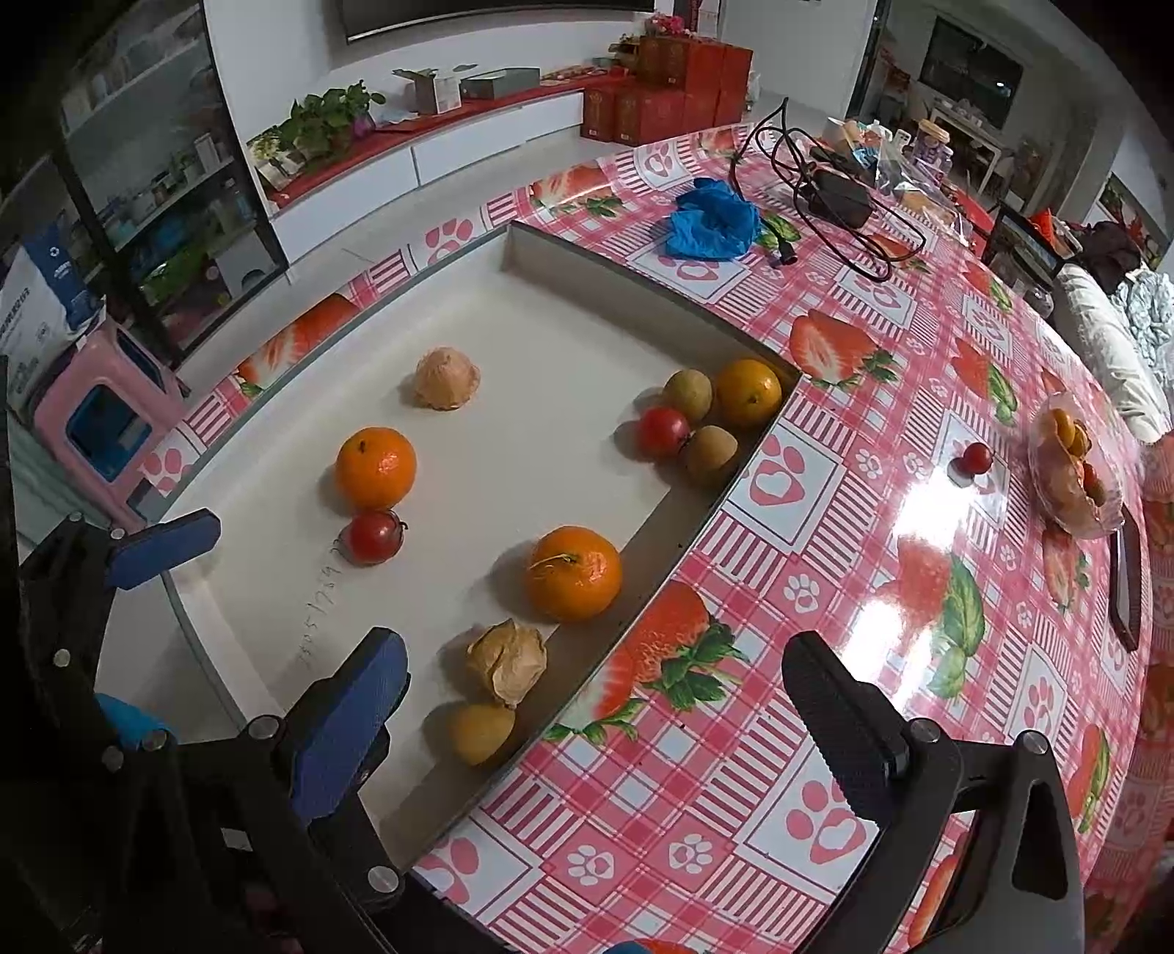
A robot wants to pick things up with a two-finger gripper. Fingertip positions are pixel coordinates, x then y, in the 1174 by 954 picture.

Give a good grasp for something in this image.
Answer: [[382, 397], [519, 381]]

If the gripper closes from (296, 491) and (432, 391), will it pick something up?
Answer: No

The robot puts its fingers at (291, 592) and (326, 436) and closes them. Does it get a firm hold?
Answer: No

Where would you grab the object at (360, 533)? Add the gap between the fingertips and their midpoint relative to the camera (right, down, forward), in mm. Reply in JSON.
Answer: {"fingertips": [[327, 508], [439, 503]], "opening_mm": 57, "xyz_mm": [-95, 2, 187]}

